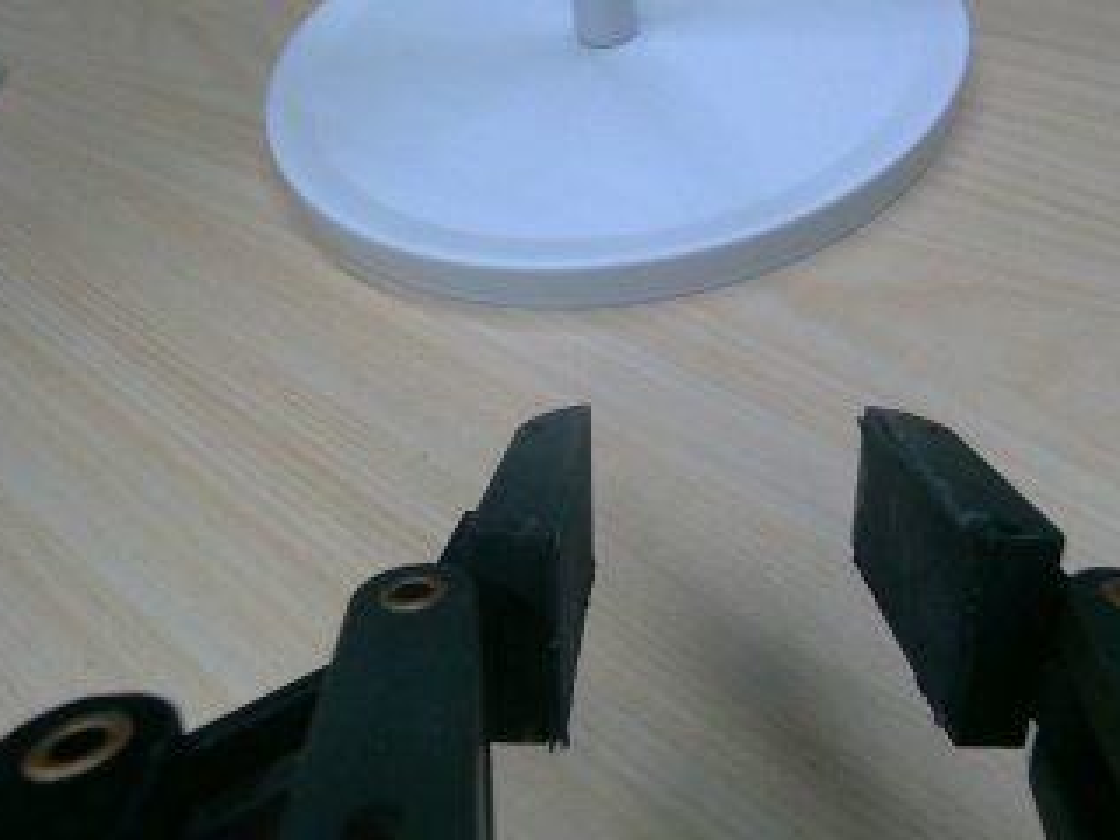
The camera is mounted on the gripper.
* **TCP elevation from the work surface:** 3.5 centimeters
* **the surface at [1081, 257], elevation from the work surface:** 0.0 centimeters
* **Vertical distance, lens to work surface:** 13.1 centimeters
